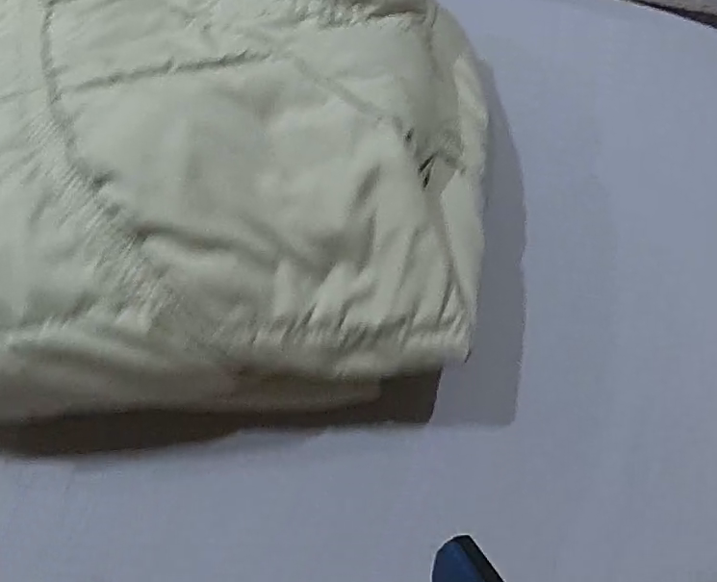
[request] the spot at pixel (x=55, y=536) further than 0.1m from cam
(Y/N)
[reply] Y
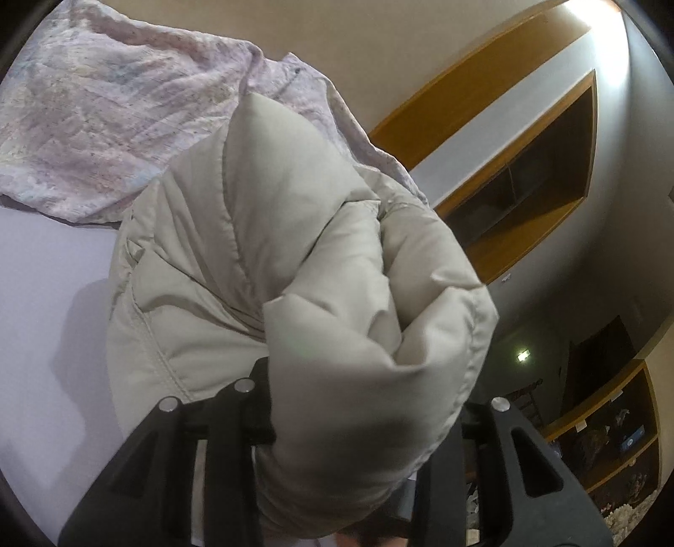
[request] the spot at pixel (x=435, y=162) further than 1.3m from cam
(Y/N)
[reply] N
